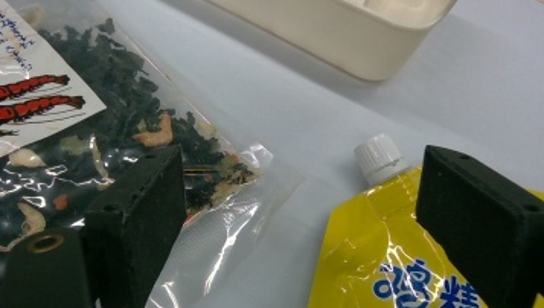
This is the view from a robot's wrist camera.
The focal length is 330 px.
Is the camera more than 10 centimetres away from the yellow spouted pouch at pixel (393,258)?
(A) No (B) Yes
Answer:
(B) Yes
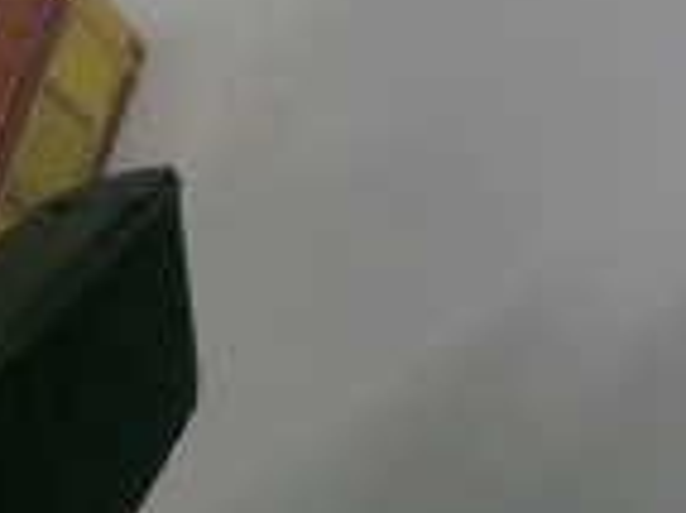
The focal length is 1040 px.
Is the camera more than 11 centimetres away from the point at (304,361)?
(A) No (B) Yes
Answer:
(B) Yes
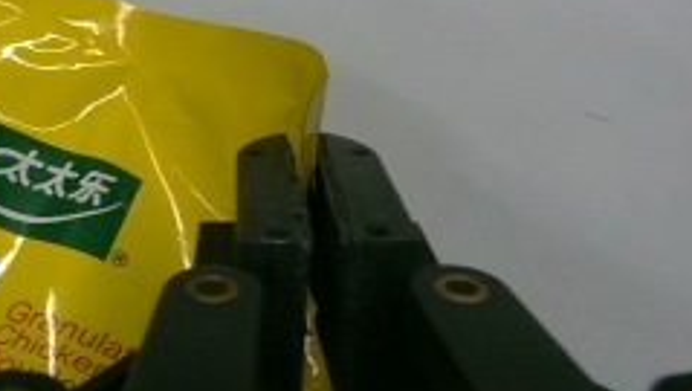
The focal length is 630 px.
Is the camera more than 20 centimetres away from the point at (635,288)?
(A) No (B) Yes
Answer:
(A) No
